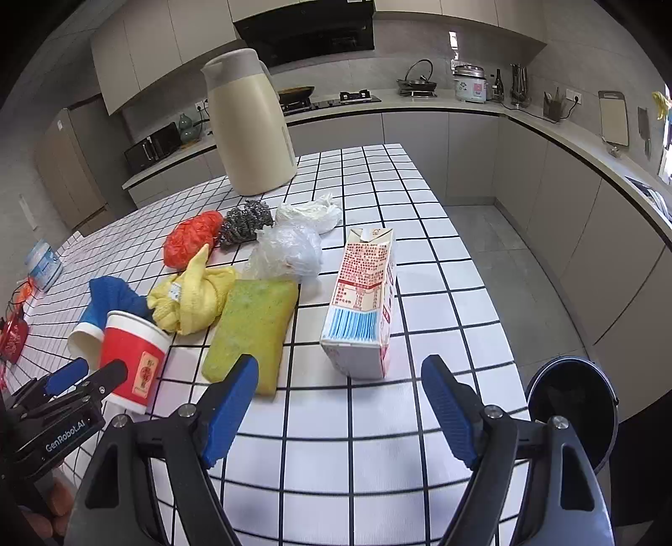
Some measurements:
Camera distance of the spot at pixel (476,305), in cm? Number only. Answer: 19.9
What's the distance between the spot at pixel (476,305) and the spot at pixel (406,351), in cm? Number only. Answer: 7.7
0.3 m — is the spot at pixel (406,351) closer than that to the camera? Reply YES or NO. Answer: YES
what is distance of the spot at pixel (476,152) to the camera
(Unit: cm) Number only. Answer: 142.2
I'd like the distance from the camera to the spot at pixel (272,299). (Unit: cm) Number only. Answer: 21.1
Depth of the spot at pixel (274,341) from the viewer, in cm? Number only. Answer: 19.0
